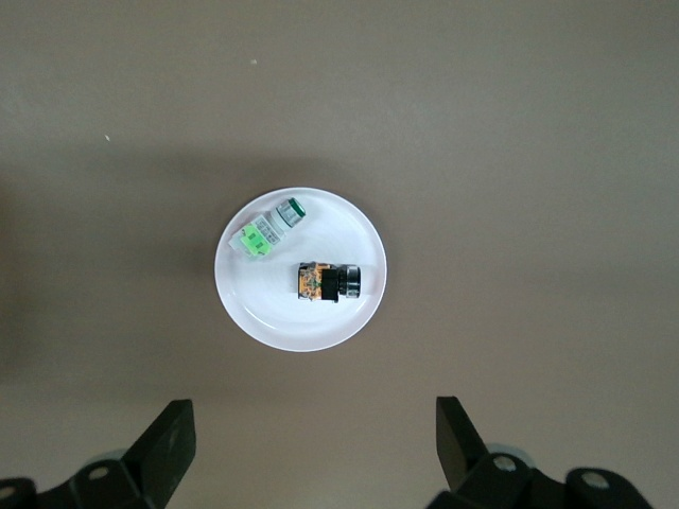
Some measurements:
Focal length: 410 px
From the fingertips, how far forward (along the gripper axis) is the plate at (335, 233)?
0.293 meters.
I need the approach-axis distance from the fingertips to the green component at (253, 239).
0.262 meters.
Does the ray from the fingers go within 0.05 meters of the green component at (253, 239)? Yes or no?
No.
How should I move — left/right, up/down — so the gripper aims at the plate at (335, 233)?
Right by 0.007 meters / up by 0.051 meters.
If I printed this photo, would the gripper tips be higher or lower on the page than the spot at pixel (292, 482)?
Higher.
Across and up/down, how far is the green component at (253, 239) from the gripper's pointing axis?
Left by 0.077 meters / up by 0.047 meters.
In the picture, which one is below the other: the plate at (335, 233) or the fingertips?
The fingertips.
